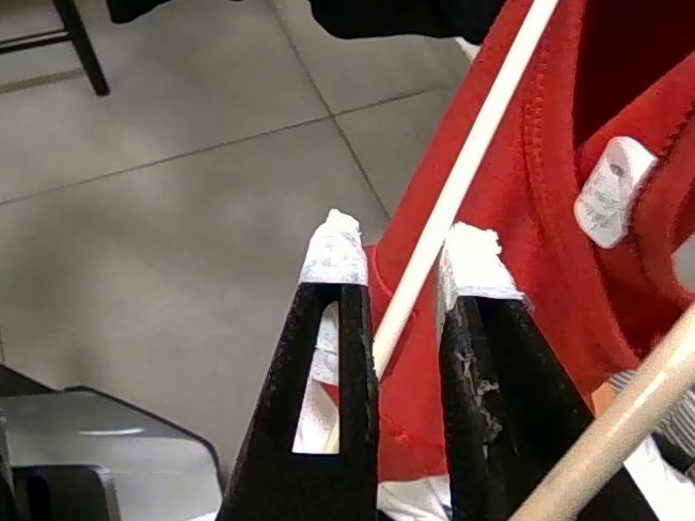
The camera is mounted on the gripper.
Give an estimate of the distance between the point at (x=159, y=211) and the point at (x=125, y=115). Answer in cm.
~22.7 centimetres.

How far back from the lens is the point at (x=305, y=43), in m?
~1.369 metres.

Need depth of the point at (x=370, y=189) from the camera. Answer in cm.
~117.3 centimetres.

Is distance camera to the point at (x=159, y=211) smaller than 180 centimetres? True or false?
True.

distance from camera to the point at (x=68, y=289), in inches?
~39.8 inches.

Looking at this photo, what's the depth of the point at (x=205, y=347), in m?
~0.980 metres.

